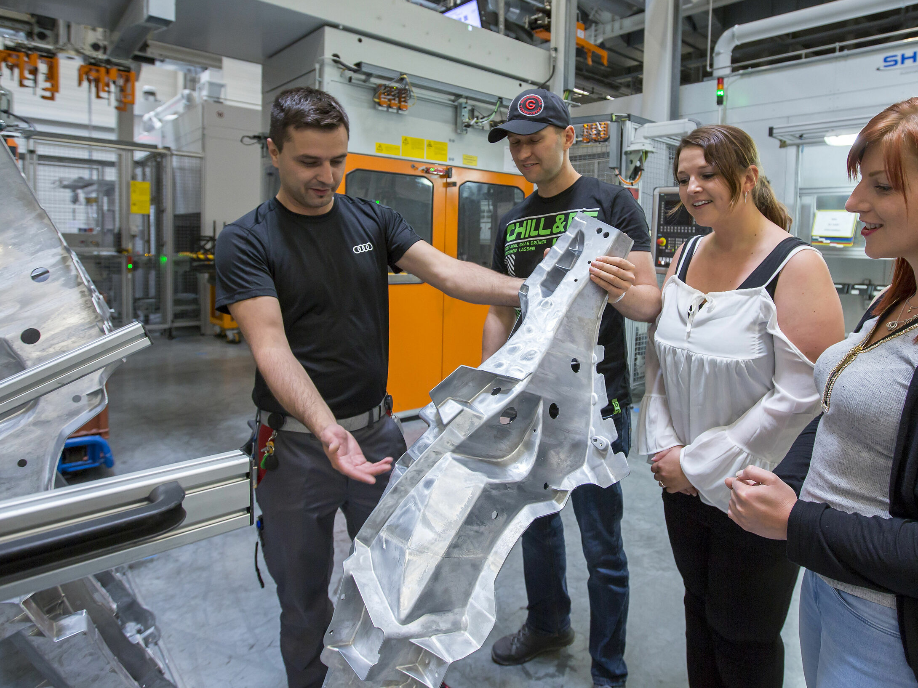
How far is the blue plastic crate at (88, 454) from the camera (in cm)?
327.1
